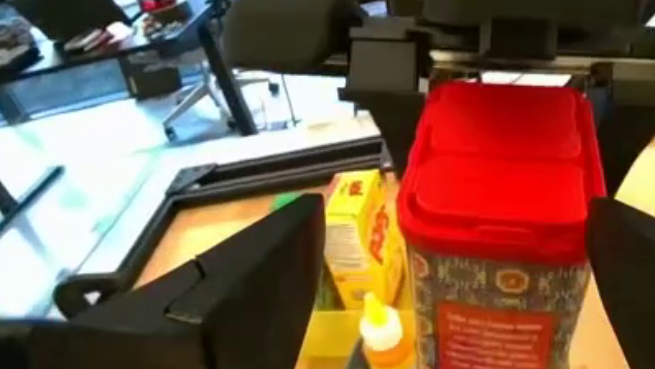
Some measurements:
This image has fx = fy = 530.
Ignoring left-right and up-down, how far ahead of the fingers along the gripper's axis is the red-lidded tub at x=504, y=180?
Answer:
1.3 cm
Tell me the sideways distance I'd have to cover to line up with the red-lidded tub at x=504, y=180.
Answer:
1.2 cm right
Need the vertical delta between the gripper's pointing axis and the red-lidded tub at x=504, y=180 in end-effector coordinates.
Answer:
0.2 cm up
